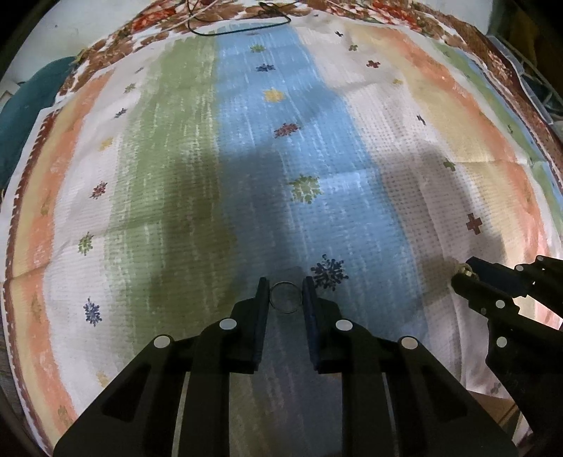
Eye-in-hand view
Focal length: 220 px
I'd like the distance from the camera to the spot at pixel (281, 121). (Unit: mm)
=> 166 mm
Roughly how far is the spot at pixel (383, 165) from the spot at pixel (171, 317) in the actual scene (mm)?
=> 186 mm
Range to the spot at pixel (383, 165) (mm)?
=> 150 mm
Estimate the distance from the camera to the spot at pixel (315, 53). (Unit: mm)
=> 209 mm
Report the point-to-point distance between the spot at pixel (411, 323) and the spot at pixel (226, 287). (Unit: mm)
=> 123 mm
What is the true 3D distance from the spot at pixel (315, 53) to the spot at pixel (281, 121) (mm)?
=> 151 mm
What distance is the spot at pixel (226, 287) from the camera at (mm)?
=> 126 mm
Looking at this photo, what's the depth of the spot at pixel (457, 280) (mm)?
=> 113 mm
